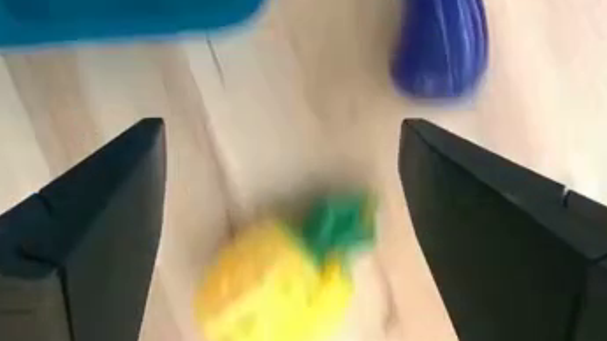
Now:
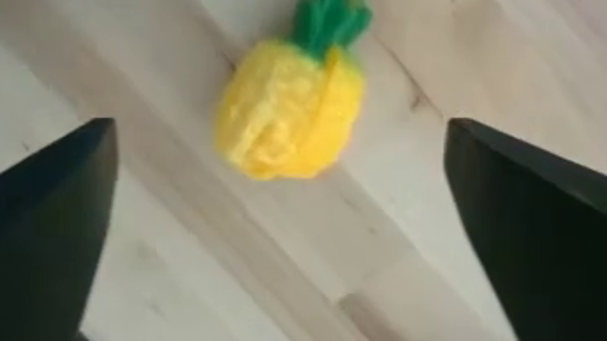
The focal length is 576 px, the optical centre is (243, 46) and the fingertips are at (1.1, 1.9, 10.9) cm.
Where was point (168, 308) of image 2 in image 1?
out of view
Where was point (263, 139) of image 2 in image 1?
[244, 329]
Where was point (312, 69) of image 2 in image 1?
[310, 271]
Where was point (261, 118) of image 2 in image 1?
[249, 302]
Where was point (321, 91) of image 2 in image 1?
[312, 297]
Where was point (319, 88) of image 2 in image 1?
[310, 294]
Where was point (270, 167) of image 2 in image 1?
out of view
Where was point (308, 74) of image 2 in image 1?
[305, 276]
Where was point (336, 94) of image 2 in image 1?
[323, 303]
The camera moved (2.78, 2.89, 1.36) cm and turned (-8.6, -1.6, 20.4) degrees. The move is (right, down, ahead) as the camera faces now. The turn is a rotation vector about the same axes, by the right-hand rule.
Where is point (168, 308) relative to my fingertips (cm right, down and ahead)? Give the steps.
Match in image 1: out of view, so can't triangulate
Estimated depth: about 26.2 cm
Right of the camera = (x - centre x) * depth / focal length = (168 - 243) * 26.2 / 576 = -3.4 cm
Down from the camera = (y - centre y) * depth / focal length = (308 - 46) * 26.2 / 576 = 11.9 cm
Offset = (right, down, depth) - fingertips = (-3.4, 11.9, 26.2) - (1.1, 1.9, 10.9) = (-4.5, 10.0, 15.3) cm
If I closed now, would that point be between the fingertips? no
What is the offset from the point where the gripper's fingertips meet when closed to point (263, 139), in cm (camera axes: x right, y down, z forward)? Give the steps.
Match in image 1: (244, 329)
Lens distortion: small
Corrected for the turn = (244, 329) rotated by (8.6, 1.6, -20.4) degrees = (338, 211)
Parallax in x = 338 - 263 = 75 px
Pixels from centre = 338 - 243 = 95 px
Depth = (focal length * move right - pixels from centre * move ahead) / parallax = (576 * 2.78 - 95 * 1.36) / 75 = (1601.28 - 129.2) / 75 = 1472.08 / 75 = 19.6 cm
Right of the camera = (x - centre x) * depth / focal length = (263 - 243) * 19.6 / 576 = 0.7 cm
Down from the camera = (y - centre y) * depth / focal length = (139 - 46) * 19.6 / 576 = 3.2 cm
Offset = (right, down, depth) - fingertips = (0.7, 3.2, 19.6) - (1.1, 1.9, 10.9) = (-0.4, 1.3, 8.7) cm
If I closed now, would that point be between the fingertips? no
